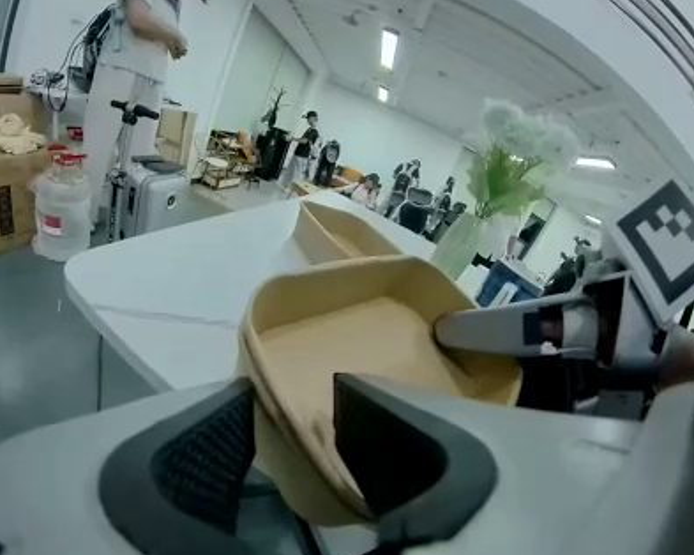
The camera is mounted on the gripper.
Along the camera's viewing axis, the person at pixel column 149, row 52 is 75 cm out.
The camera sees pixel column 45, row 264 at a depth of 75 cm.
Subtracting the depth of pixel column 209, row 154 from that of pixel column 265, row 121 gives 107 cm.
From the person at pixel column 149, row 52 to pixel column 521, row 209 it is 152 cm.
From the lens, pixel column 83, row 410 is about 52 cm away.
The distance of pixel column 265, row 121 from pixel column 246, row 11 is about 202 cm.
